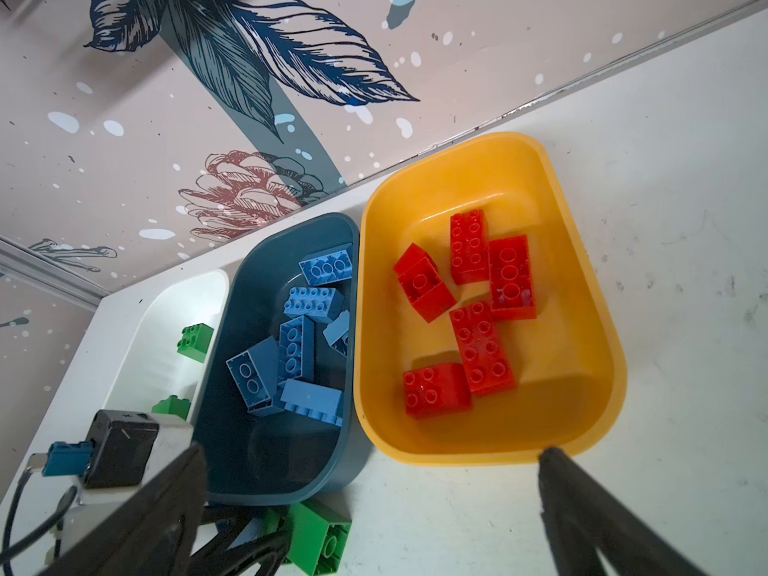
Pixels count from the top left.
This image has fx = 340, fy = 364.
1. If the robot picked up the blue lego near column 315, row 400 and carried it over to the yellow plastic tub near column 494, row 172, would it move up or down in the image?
up
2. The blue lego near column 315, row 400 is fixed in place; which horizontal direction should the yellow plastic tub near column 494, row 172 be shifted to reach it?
left
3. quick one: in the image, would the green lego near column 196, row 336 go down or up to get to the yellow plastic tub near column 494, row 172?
up
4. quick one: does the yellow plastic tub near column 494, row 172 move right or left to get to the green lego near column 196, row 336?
left
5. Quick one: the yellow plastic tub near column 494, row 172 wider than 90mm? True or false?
true
